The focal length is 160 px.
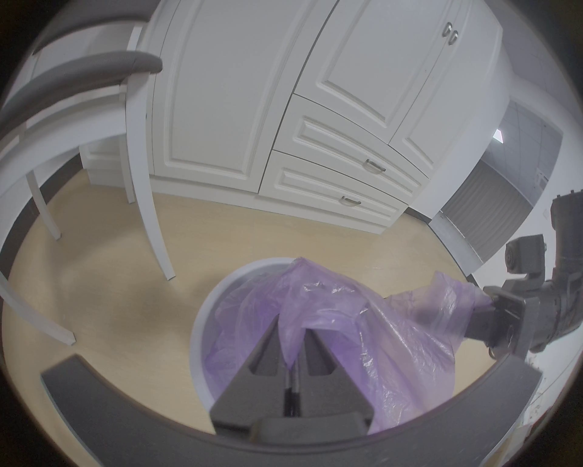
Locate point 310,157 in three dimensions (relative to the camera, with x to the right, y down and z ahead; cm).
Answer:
(6.6, -26.4, 50.7)

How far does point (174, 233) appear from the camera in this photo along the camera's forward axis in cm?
43.2

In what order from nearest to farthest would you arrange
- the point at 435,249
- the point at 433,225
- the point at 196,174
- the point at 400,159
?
the point at 196,174
the point at 400,159
the point at 435,249
the point at 433,225

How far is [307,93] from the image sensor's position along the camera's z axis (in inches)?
13.92

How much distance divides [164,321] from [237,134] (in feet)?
1.76

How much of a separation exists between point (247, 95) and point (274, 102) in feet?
0.25

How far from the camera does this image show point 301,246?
60.2 centimetres

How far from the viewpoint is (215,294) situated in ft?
0.47

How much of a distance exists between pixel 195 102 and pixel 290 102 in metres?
0.27

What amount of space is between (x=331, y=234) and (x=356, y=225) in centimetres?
19.5

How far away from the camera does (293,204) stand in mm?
660

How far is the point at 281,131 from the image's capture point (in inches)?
16.96

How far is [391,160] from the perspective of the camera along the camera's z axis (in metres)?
0.54

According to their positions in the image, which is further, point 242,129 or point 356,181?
point 356,181

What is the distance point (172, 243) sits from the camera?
1.331ft

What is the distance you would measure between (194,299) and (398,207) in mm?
977

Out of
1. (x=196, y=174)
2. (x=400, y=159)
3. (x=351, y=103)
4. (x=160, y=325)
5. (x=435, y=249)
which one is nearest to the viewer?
(x=160, y=325)

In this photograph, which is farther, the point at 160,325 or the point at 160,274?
the point at 160,274

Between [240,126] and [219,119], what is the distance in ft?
0.21

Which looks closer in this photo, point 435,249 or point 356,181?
point 356,181

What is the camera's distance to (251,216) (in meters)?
0.62

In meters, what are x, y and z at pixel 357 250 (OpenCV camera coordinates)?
(0.318, 0.077, 0.726)

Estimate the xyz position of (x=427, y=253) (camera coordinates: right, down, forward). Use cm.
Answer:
(119.6, 16.6, 111.1)
